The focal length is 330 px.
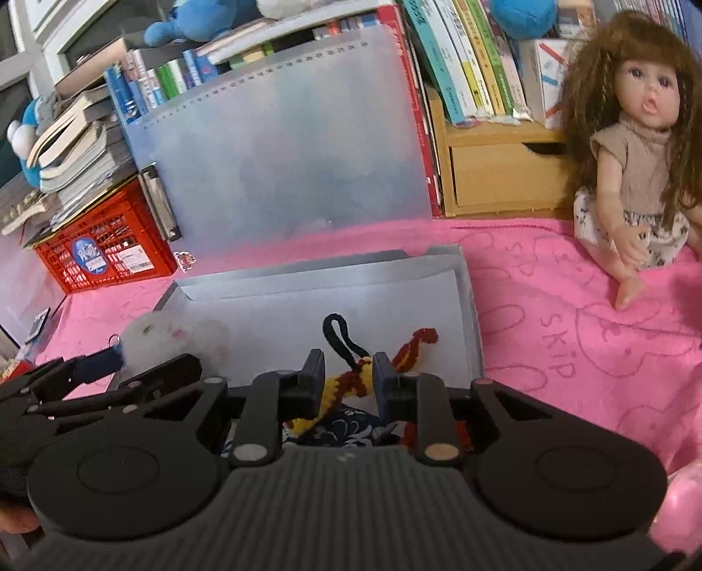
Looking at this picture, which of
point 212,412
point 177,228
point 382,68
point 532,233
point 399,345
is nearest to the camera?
point 212,412

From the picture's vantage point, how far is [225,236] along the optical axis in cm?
37.5

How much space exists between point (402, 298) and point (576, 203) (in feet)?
0.622

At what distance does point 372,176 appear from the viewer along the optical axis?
32.1 centimetres

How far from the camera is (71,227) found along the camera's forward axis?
1.236 feet

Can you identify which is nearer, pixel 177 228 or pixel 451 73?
pixel 451 73

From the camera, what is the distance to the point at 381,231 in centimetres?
33.7

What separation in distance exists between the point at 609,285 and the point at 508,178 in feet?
0.502

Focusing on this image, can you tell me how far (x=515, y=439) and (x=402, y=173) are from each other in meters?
0.292

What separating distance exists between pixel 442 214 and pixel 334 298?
0.151 m

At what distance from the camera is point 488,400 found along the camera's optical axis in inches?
2.93

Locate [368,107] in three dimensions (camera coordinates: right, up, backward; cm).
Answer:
(2.0, 16.3, -27.9)

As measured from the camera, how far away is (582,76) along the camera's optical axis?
0.630ft

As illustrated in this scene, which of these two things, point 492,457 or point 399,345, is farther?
point 399,345

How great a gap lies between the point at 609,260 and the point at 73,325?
71.4 cm

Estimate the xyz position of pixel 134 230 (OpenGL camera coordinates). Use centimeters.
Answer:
(-29.4, 6.8, -38.0)

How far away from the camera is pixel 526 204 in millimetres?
312

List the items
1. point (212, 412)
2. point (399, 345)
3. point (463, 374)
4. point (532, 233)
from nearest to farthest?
point (212, 412)
point (463, 374)
point (399, 345)
point (532, 233)

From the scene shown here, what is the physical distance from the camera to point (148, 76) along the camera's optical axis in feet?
0.892

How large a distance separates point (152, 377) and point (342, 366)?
12.7 cm

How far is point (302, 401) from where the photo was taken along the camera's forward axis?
89 mm

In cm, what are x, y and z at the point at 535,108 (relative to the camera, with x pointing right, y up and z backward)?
(20.5, 18.7, -27.9)

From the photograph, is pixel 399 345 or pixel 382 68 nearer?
pixel 399 345
